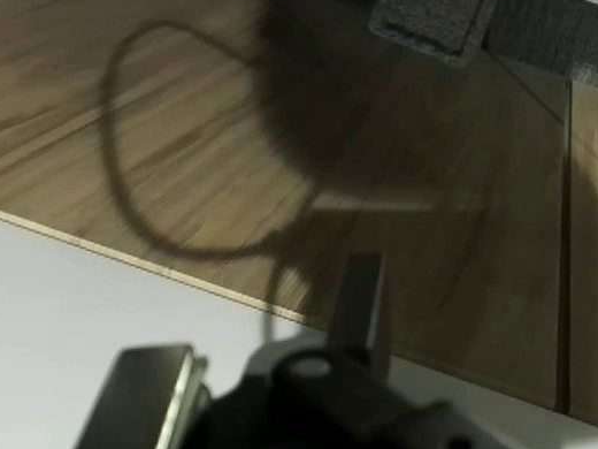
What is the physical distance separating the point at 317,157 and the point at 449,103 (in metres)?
0.31

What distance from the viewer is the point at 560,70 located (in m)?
1.34

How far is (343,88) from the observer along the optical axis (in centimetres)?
102.5

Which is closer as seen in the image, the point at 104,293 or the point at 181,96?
the point at 104,293

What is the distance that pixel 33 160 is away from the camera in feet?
2.29

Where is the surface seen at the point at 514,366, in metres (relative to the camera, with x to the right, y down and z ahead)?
(0.150, 0.100, 0.578)

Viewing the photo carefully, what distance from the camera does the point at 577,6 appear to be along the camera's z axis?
1294mm

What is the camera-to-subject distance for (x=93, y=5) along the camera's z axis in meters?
1.08

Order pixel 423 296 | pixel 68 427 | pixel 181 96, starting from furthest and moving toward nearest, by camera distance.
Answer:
pixel 181 96 > pixel 423 296 > pixel 68 427

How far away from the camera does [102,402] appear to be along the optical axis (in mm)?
110

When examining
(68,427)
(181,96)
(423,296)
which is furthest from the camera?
(181,96)

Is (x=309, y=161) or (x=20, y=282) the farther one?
(x=309, y=161)

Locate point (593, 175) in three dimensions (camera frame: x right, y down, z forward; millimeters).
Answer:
(345, -57, 950)

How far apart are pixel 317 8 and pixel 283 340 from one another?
34.87 inches

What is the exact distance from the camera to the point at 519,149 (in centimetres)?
97.2

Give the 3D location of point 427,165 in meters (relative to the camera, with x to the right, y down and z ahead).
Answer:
(0.132, -0.061, 0.865)

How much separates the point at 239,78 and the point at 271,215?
0.31 meters

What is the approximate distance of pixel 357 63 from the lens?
1126 millimetres

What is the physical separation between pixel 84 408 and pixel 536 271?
396mm

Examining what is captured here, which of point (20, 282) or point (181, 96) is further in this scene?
point (181, 96)

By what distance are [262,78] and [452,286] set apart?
421 millimetres

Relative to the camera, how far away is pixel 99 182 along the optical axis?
691 mm

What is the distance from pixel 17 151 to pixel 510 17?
881 millimetres
